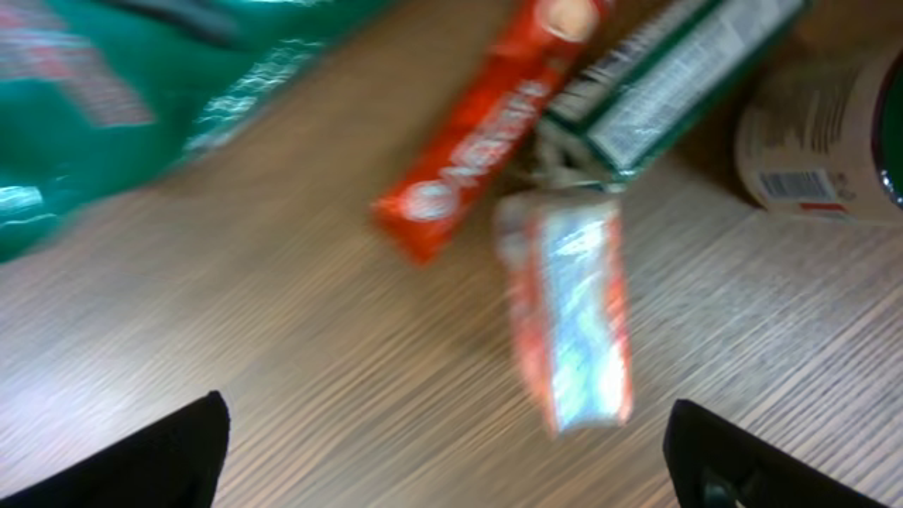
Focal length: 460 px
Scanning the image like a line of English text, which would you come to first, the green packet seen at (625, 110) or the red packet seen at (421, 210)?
the red packet

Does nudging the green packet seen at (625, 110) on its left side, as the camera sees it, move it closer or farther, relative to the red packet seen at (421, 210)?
farther

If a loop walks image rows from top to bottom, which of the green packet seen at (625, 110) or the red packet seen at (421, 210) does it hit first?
the green packet

